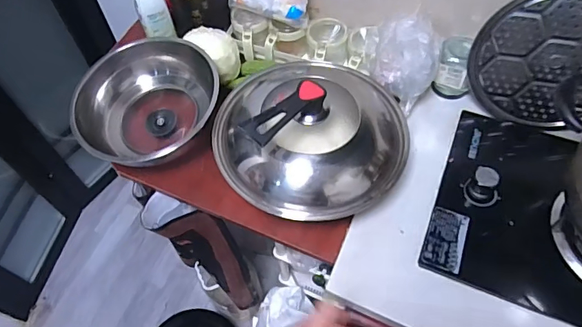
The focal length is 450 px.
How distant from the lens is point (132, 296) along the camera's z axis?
4.743 feet

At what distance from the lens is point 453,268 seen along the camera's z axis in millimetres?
709

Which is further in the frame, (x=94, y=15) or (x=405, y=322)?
(x=94, y=15)

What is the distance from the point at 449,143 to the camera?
0.824 meters

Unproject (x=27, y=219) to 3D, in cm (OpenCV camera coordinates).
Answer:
(-81.6, 17.1, 135.2)

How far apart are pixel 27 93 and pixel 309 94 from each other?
97.9cm

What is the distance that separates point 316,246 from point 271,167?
0.153m

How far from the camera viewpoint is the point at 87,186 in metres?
1.583

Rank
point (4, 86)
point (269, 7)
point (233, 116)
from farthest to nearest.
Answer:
1. point (4, 86)
2. point (269, 7)
3. point (233, 116)

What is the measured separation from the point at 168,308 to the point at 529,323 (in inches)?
42.05

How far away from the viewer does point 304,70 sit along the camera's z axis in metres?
0.889

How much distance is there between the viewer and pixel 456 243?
72.9 centimetres

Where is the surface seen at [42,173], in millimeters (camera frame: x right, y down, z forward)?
(-790, 31, 1378)

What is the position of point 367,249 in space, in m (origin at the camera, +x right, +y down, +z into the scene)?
(0.122, 0.137, 0.742)

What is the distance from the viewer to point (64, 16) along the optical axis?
46.22 inches

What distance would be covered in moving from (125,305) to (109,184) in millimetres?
437

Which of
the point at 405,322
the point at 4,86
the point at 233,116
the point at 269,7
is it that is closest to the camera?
the point at 405,322

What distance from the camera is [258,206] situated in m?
0.763

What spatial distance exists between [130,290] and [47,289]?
0.901 ft

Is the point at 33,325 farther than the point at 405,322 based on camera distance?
Yes

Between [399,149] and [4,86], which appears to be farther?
[4,86]

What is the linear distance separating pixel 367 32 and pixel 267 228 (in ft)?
1.389

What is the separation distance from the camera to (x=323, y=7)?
91.9cm
